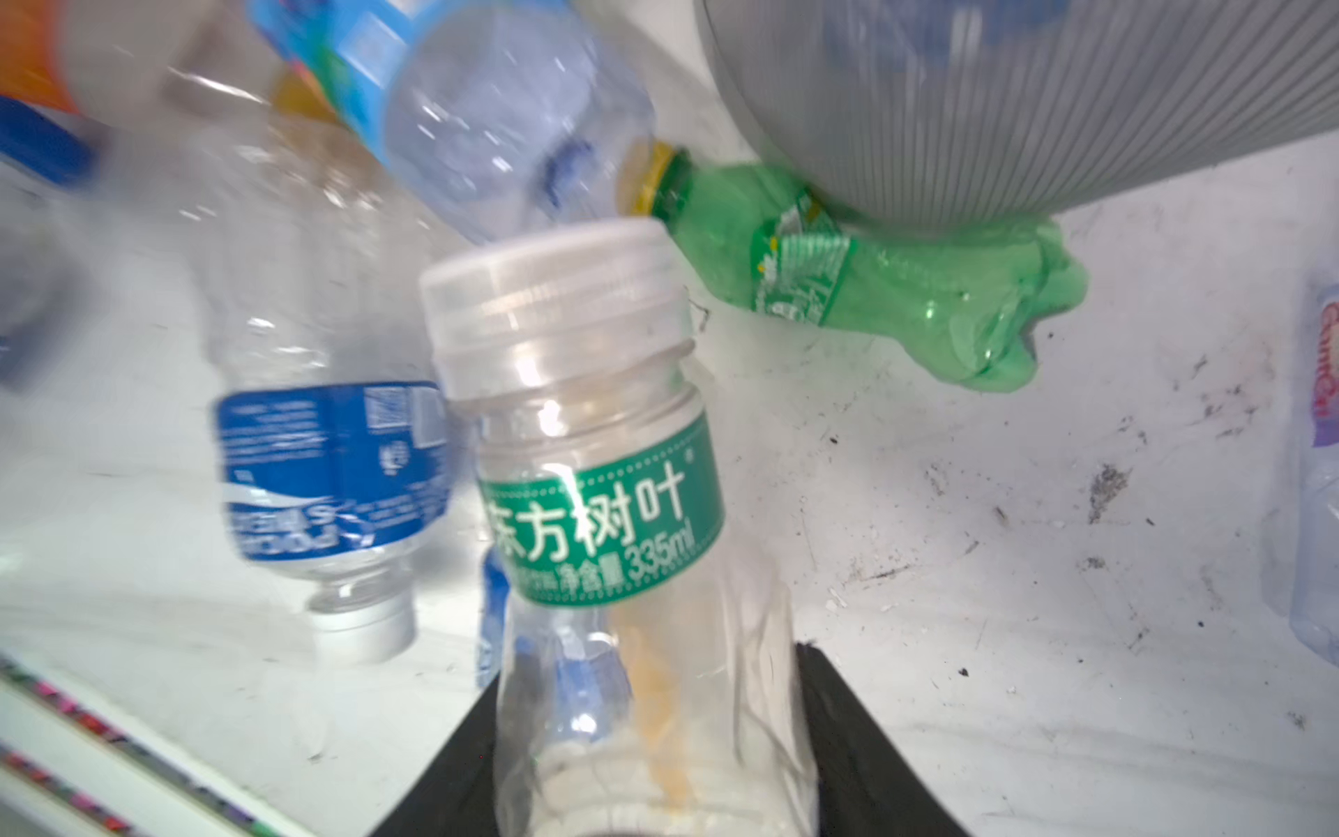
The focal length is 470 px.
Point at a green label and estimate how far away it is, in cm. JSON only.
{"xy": [597, 533], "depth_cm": 6.5}
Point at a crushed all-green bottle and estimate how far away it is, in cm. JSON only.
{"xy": [955, 294], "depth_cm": 14.8}
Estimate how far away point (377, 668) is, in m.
0.199
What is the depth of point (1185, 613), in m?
0.228
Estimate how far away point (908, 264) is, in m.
0.150
